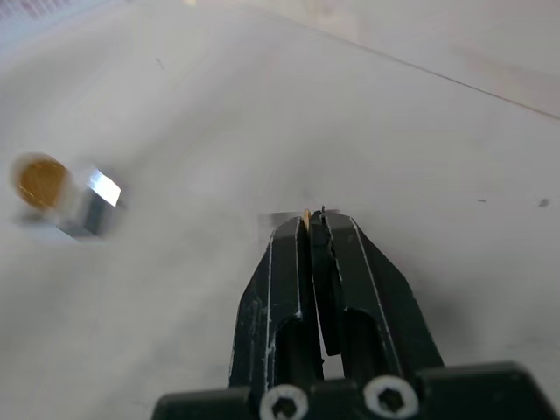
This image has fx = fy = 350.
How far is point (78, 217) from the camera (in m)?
0.150
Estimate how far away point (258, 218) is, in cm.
14.2
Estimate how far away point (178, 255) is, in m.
0.138
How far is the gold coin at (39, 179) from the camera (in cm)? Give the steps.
Actual span ≈ 2.3 cm
Edge pixels: (30, 203), (49, 156)
Apparent span = √((49 - 30)² + (203 - 156)²) = 51 px
Distance = focal length · actual span / apparent span = 350 · 2.3 / 51 = 15.8 cm
